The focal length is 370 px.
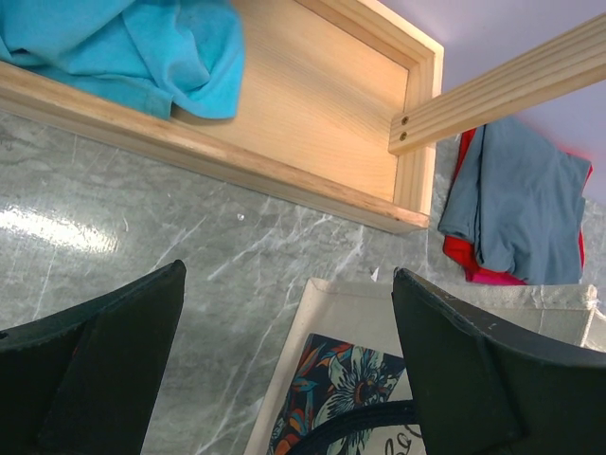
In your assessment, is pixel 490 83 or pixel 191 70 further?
pixel 490 83

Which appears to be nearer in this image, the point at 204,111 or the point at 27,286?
the point at 27,286

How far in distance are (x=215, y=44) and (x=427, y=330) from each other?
12.90 inches

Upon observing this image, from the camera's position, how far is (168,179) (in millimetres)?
329

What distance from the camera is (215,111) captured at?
0.337m

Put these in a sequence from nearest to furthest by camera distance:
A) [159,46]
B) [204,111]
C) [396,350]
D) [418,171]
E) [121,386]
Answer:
[121,386] < [396,350] < [159,46] < [204,111] < [418,171]

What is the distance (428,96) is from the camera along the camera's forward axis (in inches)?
17.45

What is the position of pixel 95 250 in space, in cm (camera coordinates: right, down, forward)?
(-16.6, 1.7, 29.6)

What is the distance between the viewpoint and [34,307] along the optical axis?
0.272 metres

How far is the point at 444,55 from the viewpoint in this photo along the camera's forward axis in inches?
18.78

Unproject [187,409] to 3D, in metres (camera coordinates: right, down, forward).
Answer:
(-0.100, 0.156, 0.320)

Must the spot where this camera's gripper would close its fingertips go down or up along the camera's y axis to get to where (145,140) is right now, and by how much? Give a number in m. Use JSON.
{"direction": "up", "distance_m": 0.087}

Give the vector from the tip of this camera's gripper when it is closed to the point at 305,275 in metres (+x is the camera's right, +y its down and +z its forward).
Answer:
(0.010, 0.030, 0.242)

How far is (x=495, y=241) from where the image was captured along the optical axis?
0.482 metres

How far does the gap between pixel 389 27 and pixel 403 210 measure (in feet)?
0.707

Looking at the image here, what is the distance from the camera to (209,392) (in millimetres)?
331

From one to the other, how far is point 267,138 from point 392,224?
0.540ft

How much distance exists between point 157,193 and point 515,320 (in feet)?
0.930

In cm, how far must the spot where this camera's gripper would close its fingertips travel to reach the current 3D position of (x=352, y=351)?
16.9

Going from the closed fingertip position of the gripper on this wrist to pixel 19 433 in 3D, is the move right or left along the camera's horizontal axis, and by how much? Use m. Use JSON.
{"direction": "left", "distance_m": 0.046}

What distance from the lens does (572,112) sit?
522 mm

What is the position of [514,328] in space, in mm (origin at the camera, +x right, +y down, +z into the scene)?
(50, 23, 86)

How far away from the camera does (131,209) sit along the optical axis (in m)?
0.312

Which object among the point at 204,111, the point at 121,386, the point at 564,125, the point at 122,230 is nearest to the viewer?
the point at 121,386

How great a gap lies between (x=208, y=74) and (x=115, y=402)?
0.962 feet

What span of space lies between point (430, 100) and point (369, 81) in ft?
0.266

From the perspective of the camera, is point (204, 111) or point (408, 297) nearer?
point (408, 297)
